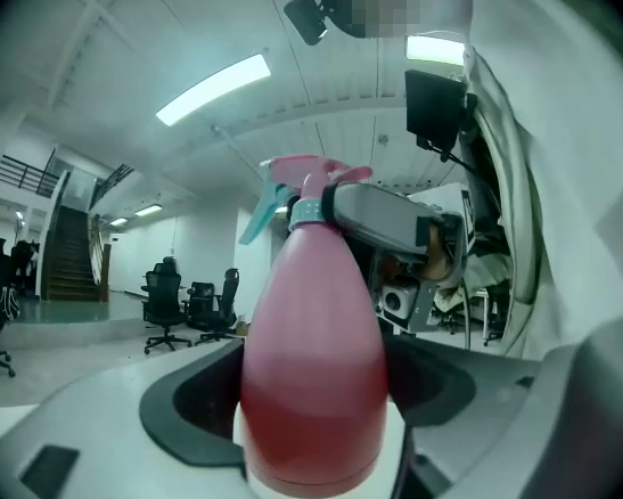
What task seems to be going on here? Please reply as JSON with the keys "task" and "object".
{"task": "gripping or handling a bottle", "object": "pink spray bottle"}
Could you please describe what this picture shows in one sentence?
A gripper holds a pink spray bottle in a large white room with office chairs, a staircase and bright ceiling lights.
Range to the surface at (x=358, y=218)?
8.2cm.
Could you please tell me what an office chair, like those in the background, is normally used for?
Sitting at a desk
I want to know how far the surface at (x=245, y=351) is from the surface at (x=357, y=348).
6.4cm.
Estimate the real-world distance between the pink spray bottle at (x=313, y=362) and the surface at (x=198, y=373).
5.3cm.
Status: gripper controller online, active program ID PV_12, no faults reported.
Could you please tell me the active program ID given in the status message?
PV_12
